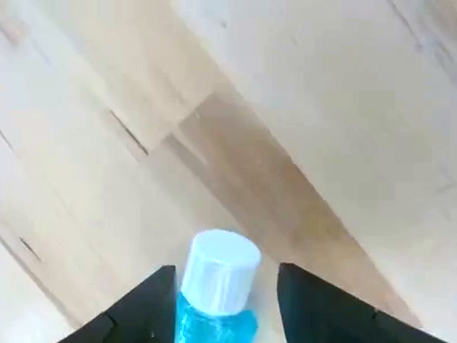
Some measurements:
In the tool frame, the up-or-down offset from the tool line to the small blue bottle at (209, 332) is 1 in down.
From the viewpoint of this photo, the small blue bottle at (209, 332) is 5 in away.
